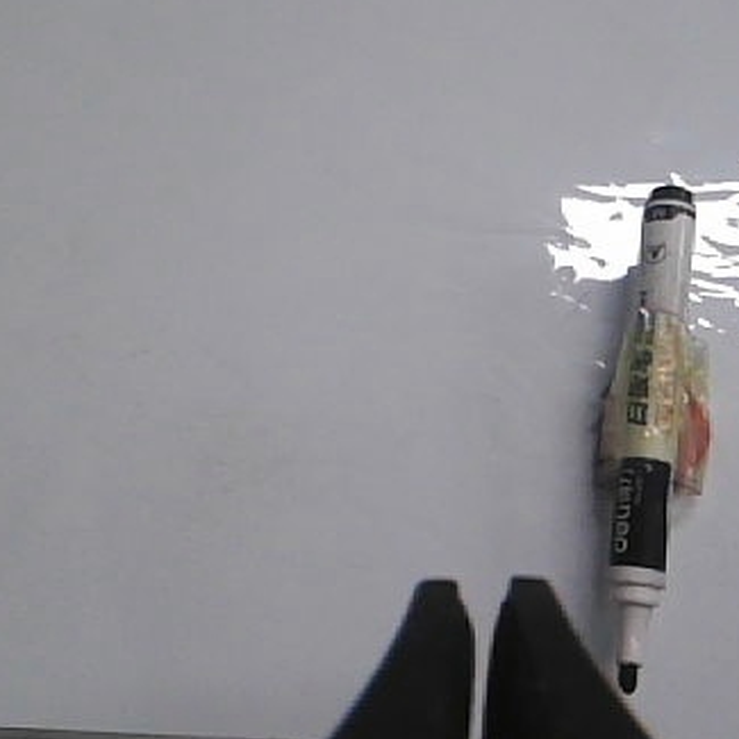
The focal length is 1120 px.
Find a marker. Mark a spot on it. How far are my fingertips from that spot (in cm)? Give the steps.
Where the fingertips would meet: pixel (479, 659), depth ≈ 11.6 cm
Marker: pixel (656, 342), depth ≈ 29.9 cm
Ahead = object depth - fingertip depth = 29.9 - 11.6 = 18.3 cm
Right of the fingertips ≈ 4.6 cm
Down from the fingertips ≈ -3.3 cm
Distance = sqrt(ahead^2 + right^2 + down^2) = sqrt(18.3^2 + 4.6^2 + (-3.3)^2) = 19.2 cm
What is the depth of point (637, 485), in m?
0.286
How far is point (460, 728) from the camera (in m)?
0.086
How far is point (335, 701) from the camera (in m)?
0.286
